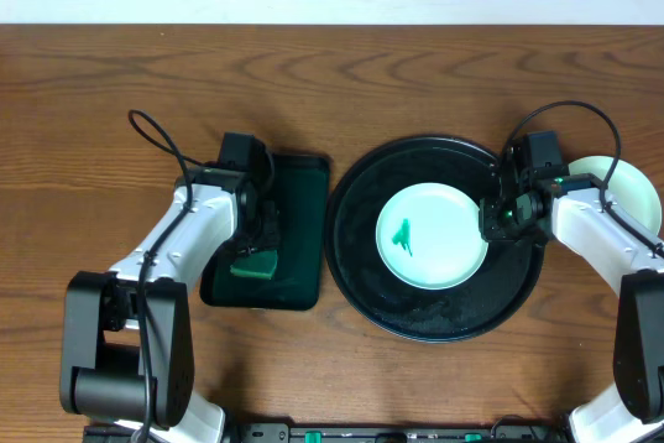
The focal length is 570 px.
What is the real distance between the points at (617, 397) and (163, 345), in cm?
43.5
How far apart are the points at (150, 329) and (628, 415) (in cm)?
44.4
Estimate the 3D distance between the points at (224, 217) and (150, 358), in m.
0.20
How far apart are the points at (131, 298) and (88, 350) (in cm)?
5.2
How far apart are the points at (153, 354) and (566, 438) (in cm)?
51.7
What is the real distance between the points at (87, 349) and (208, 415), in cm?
23.7
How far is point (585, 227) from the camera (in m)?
0.59
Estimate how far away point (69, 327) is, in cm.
45.1
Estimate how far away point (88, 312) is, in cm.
44.9
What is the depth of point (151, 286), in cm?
45.7
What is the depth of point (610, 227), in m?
0.56
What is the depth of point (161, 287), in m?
0.46
